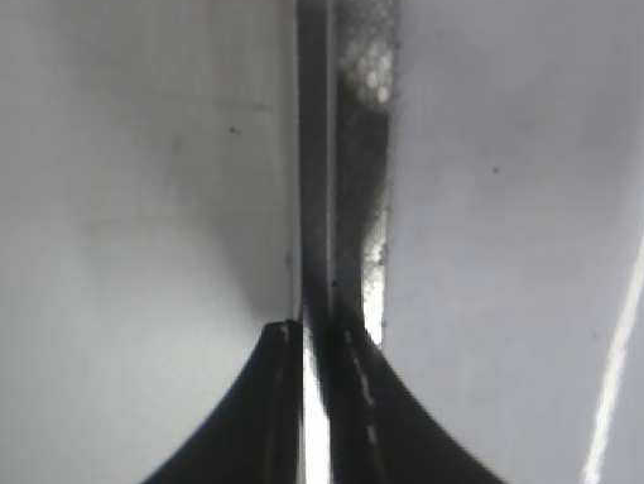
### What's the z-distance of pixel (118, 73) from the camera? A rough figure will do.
Roughly 10 cm from the viewpoint.

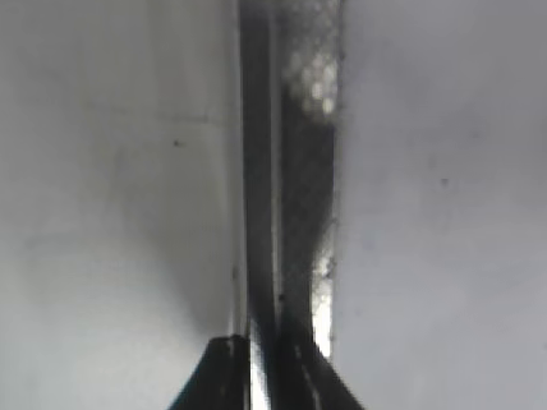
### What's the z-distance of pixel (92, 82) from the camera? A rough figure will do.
Roughly 10 cm from the viewpoint.

